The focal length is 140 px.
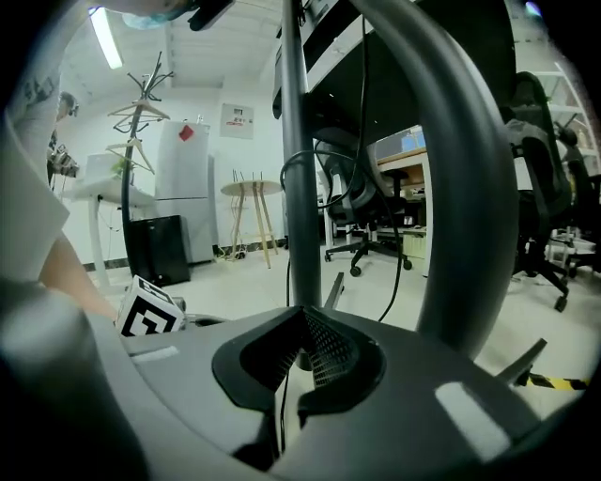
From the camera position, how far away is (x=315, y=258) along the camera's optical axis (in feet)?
0.70

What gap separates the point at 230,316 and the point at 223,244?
4.340 ft

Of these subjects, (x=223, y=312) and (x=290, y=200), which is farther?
(x=223, y=312)

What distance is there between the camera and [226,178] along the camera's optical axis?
61.82 inches

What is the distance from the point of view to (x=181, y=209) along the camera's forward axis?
1.07 meters

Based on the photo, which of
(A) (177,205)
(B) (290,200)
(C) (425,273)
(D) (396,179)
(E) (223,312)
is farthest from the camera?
(A) (177,205)

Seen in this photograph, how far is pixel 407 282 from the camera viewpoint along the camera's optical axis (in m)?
0.68

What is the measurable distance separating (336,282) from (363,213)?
510 mm

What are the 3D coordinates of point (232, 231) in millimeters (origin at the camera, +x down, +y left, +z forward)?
(-92, 888, 1678)

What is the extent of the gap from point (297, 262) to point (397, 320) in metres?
0.48

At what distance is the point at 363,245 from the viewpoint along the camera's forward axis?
1.03 m

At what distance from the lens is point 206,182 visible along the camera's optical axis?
120.1 centimetres

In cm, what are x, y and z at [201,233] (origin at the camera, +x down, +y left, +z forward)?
(-5.4, 100.0, 122.4)

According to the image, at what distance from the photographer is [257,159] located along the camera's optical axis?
5.733 ft

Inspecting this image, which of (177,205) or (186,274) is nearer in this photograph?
(186,274)

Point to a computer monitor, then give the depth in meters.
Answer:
(404, 143), 1.033 meters

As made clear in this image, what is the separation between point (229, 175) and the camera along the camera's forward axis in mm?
1586

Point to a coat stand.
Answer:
(138, 115)

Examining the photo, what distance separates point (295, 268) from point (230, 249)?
5.643 feet
